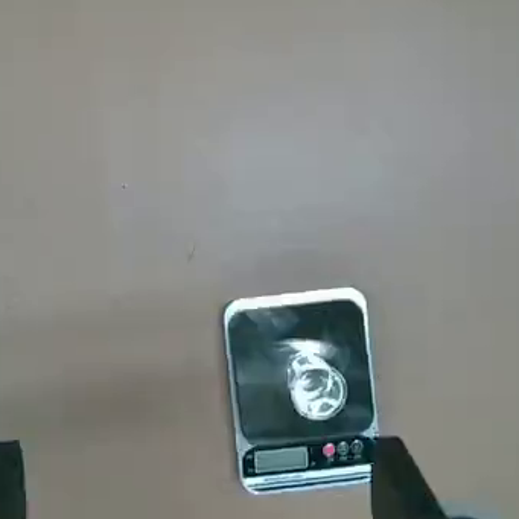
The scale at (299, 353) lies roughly 17.6 inches from the fingertips.
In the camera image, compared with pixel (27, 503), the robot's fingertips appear higher.
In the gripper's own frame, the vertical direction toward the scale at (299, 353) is down.
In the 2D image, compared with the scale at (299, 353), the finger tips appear lower.
